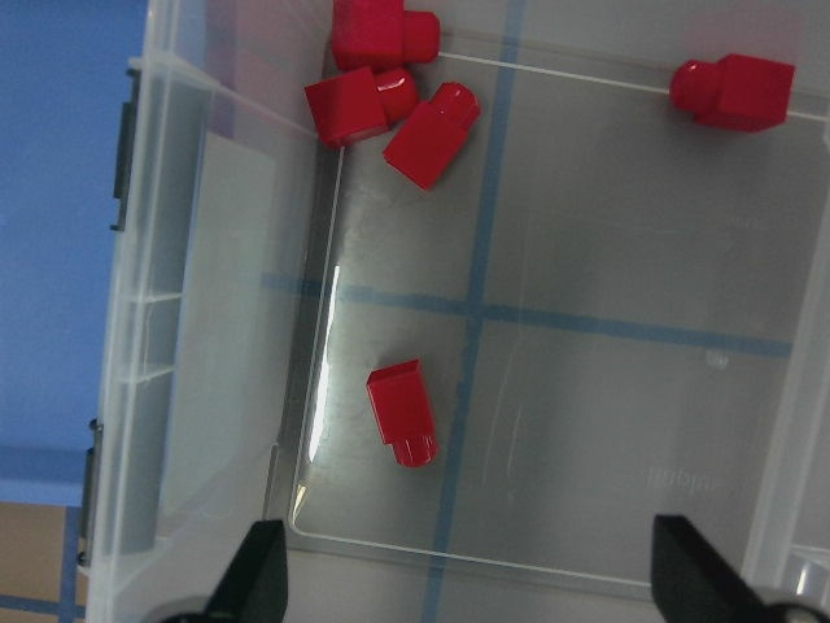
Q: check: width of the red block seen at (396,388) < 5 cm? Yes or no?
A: yes
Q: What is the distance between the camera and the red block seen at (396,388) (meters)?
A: 0.336
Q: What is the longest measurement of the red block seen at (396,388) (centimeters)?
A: 6.0
